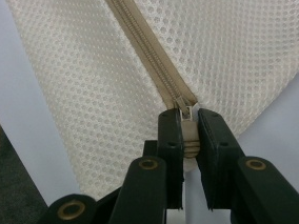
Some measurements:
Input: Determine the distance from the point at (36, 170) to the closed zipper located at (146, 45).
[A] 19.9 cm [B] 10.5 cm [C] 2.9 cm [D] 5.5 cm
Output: B
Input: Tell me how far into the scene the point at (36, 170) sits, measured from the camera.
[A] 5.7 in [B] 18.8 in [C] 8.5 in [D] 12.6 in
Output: A
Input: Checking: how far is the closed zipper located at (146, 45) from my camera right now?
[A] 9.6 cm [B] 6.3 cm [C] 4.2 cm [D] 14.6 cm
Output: A
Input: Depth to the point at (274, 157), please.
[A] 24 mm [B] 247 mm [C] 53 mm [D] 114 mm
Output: D
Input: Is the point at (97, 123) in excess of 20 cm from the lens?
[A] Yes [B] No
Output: B
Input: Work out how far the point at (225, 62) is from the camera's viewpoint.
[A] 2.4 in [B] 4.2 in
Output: B
